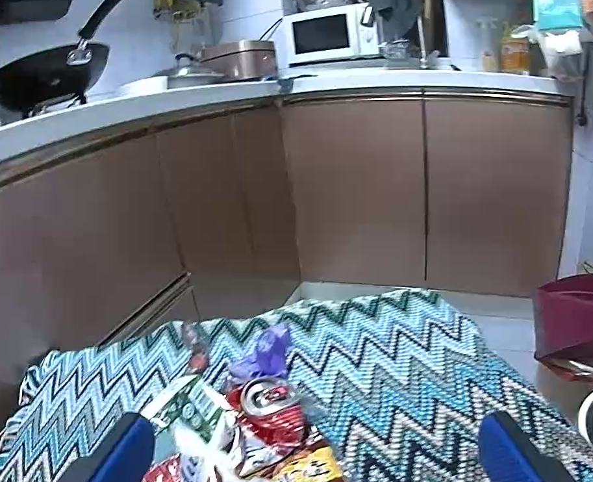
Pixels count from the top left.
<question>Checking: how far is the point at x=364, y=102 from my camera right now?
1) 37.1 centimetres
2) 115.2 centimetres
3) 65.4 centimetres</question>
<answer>2)</answer>
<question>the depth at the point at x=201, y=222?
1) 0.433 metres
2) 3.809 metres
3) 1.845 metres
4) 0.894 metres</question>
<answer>4)</answer>
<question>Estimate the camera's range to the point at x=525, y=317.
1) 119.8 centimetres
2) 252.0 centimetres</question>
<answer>1)</answer>
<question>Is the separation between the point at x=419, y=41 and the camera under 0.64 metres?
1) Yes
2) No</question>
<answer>2)</answer>
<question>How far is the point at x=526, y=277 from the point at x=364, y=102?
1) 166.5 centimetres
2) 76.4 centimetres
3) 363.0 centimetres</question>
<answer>2)</answer>
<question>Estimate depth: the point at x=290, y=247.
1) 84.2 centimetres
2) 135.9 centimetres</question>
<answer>2)</answer>
